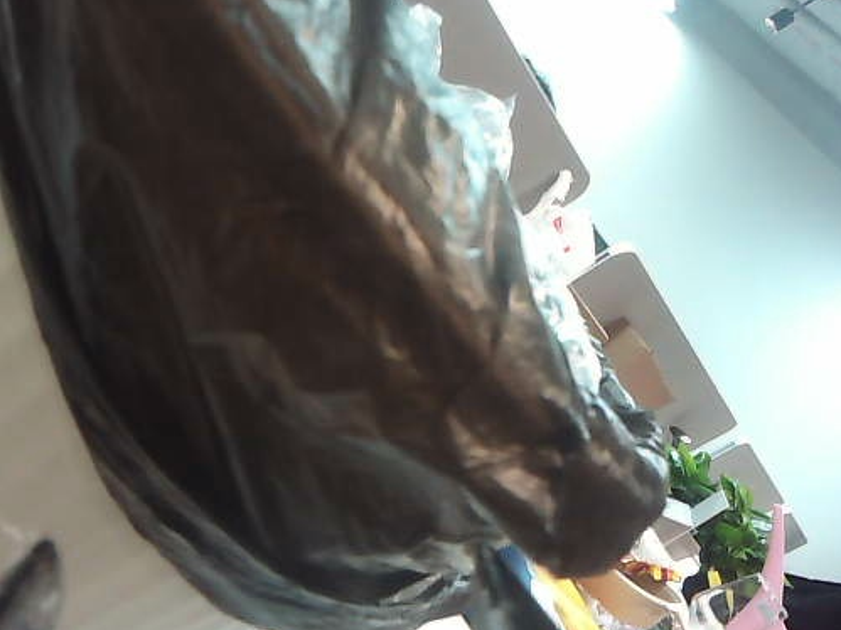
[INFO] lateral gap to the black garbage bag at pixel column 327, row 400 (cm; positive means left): -0.8
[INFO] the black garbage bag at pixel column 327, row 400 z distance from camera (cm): 10.8
